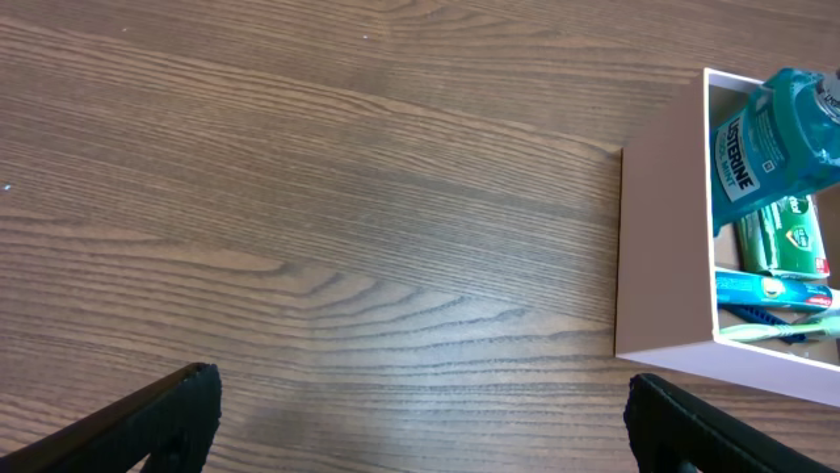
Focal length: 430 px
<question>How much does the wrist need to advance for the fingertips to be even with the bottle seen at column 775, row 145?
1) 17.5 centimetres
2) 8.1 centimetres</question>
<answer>1</answer>
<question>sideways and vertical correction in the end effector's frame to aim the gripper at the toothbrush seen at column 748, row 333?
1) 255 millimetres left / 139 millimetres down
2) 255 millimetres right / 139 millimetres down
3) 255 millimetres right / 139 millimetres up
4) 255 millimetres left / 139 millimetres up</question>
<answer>2</answer>
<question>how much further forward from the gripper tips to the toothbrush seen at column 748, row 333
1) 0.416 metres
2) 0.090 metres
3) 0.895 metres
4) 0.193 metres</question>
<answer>4</answer>
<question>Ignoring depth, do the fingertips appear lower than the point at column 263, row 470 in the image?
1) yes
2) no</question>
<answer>2</answer>
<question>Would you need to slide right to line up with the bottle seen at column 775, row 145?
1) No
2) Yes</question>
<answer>2</answer>
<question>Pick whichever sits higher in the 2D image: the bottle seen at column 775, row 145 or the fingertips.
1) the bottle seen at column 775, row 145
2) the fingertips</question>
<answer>1</answer>
